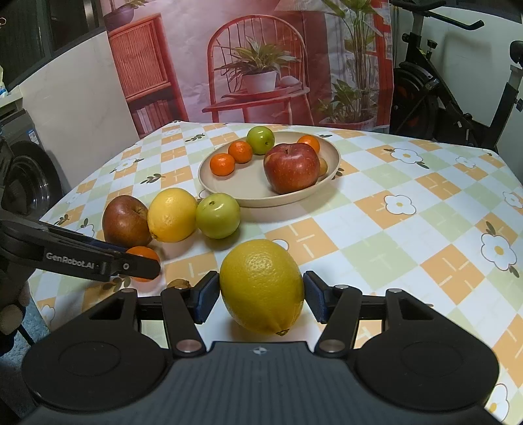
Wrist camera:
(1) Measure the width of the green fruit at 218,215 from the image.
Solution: 4.6cm.
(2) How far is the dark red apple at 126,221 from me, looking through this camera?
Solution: 23.3cm.
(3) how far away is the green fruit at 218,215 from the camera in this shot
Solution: 23.5cm.
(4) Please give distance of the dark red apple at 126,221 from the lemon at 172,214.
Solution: 5.5cm.
